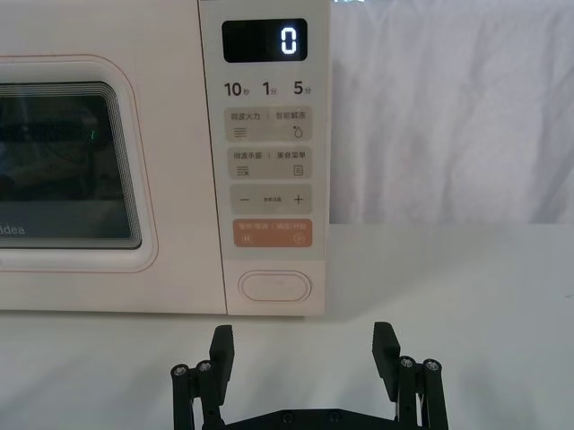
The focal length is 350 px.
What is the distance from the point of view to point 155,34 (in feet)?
0.723

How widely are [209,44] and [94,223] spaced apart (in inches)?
6.48

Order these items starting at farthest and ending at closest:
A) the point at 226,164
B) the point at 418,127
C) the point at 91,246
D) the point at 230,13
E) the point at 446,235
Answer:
the point at 418,127
the point at 446,235
the point at 91,246
the point at 226,164
the point at 230,13

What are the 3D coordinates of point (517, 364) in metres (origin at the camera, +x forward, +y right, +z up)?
(0.258, 0.171, -0.109)

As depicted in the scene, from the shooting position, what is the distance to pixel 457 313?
31.3cm

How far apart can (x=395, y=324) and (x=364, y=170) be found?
30.7 centimetres

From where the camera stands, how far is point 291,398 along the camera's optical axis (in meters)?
0.233

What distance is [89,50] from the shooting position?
226 mm

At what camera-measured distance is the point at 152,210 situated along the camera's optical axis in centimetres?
26.6

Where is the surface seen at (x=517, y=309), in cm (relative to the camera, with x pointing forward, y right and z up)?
(31.8, 20.9, -8.4)

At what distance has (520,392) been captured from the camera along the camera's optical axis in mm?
235

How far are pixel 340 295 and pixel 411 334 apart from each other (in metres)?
0.076

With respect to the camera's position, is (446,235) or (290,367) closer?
(290,367)

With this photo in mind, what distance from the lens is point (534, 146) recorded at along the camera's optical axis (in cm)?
52.8

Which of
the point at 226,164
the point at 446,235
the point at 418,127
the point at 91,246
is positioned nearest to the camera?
the point at 226,164

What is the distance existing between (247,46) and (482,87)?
427 mm

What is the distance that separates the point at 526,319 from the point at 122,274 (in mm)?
346

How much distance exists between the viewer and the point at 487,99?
511 mm

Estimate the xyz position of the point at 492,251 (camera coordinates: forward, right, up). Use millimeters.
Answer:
(422, 248, -42)

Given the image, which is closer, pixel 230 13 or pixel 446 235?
pixel 230 13

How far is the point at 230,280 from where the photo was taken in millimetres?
281

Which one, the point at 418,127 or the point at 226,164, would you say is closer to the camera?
the point at 226,164

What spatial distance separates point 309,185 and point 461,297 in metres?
0.200
